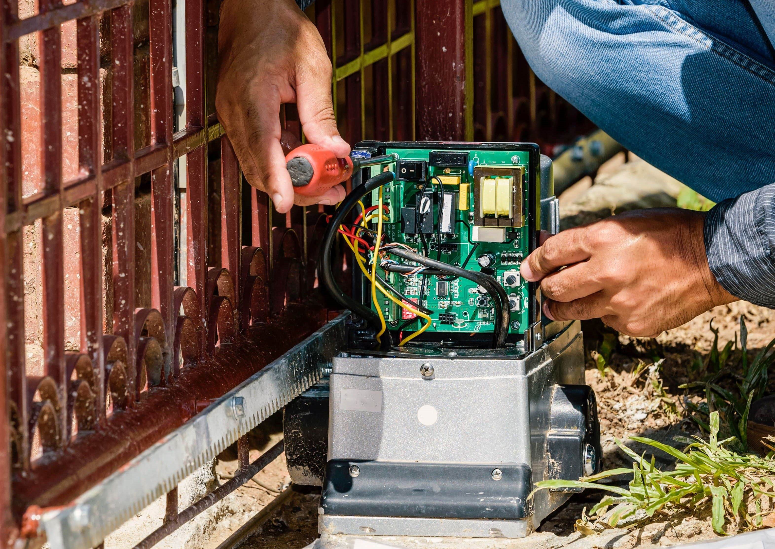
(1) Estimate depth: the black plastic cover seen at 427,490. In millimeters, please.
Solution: 970
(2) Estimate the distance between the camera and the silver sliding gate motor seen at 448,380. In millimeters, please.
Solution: 988
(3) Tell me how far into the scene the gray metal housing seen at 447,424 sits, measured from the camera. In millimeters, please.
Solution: 987
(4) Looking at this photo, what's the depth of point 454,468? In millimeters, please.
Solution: 979
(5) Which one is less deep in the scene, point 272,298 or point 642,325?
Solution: point 642,325
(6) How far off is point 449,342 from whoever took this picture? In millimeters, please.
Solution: 1057
